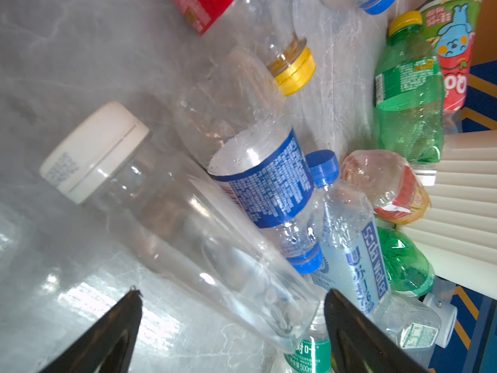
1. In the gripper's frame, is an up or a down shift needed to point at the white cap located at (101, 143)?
up
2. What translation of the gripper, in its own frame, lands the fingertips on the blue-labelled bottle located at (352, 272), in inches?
right by 3.9 in / down by 2.1 in / forward by 2.4 in
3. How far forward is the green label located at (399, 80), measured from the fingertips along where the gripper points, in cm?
18.2 cm
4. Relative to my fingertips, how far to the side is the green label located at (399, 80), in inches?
right by 7.1 in
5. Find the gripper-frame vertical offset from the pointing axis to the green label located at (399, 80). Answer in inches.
up by 3.1 in
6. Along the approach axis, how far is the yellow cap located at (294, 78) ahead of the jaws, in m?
0.086 m
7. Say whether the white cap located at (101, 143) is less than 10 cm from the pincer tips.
yes
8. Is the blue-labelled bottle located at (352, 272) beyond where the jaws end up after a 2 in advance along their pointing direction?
yes
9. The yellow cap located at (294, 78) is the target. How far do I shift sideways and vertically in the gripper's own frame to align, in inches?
right by 1.6 in / up by 3.3 in
